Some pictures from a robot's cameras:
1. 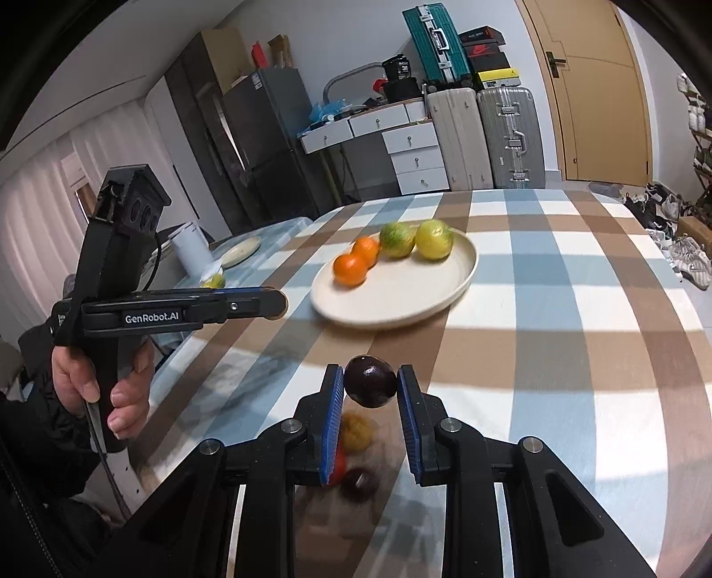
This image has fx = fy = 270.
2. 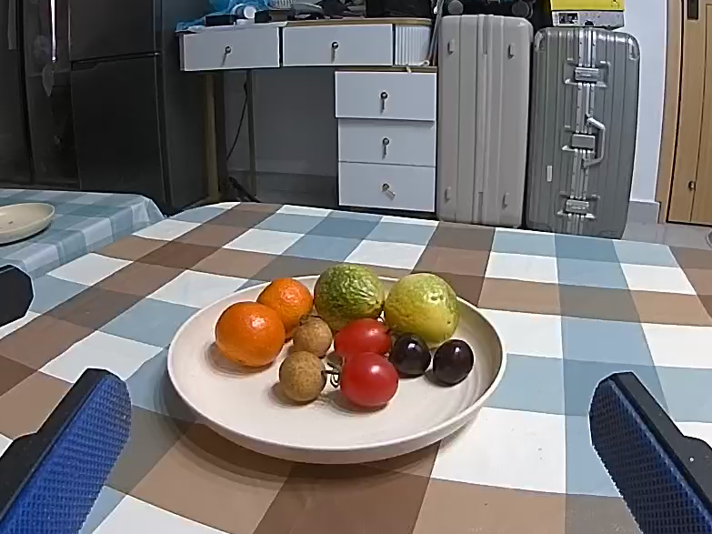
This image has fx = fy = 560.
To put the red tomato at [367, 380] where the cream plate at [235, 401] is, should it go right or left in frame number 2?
left

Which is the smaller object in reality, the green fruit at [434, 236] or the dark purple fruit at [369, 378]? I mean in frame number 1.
the dark purple fruit

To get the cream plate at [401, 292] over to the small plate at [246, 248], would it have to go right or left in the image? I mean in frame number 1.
left

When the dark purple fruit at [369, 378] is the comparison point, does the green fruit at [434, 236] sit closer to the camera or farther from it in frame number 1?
farther

